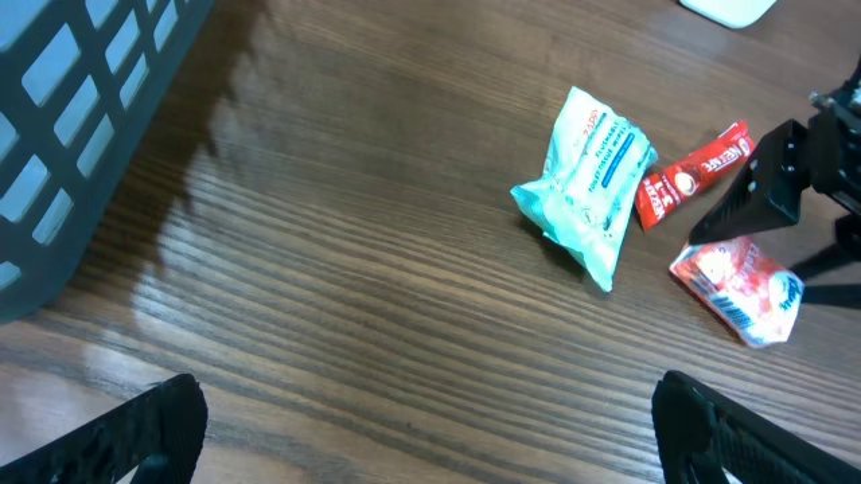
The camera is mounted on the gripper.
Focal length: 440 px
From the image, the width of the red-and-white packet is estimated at 0.05 m.
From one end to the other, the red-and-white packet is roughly 0.08 m.
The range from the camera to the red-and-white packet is 0.27 m.
